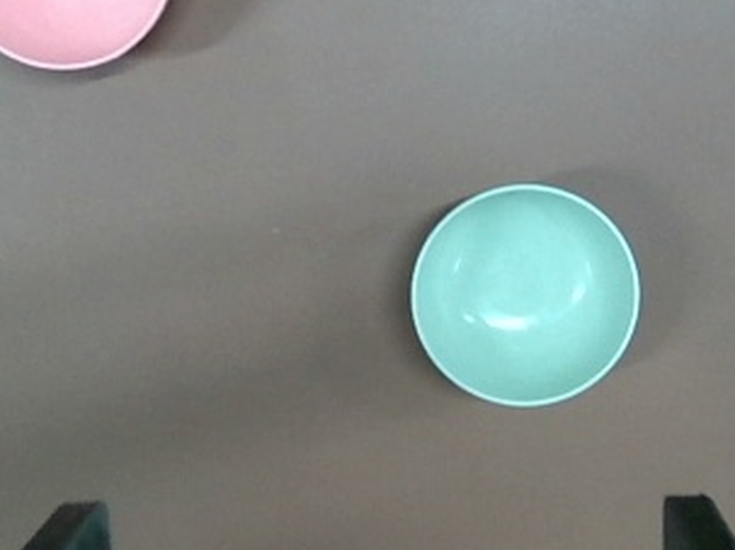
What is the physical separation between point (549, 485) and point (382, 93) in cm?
28.4

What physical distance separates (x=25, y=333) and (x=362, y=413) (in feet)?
0.750

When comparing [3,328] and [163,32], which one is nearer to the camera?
[163,32]

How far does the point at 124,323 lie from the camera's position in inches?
25.18

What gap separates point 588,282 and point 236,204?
230 millimetres

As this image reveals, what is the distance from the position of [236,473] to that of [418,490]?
0.402 feet

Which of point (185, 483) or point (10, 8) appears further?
point (185, 483)

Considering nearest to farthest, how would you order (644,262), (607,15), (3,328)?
(607,15), (644,262), (3,328)

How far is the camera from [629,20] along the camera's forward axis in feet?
1.836

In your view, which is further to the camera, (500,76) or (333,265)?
(333,265)

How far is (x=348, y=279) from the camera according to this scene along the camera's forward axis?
0.618m

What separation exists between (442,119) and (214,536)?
1.059ft

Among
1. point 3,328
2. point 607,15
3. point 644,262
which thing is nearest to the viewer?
point 607,15

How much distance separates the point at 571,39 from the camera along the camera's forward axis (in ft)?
1.858

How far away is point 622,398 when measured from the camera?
0.620 metres

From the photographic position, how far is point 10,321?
25.44 inches

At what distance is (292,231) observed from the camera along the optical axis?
614 mm

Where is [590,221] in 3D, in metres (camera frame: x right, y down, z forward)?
(0.137, -0.033, 0.568)

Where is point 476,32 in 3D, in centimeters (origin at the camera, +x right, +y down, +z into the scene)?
(6.8, -15.1, 57.1)

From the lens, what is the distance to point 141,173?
2.014 ft

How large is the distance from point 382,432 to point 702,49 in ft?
1.064

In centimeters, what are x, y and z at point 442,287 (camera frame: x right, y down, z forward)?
(4.8, 0.7, 59.4)

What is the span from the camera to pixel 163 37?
59.1 cm
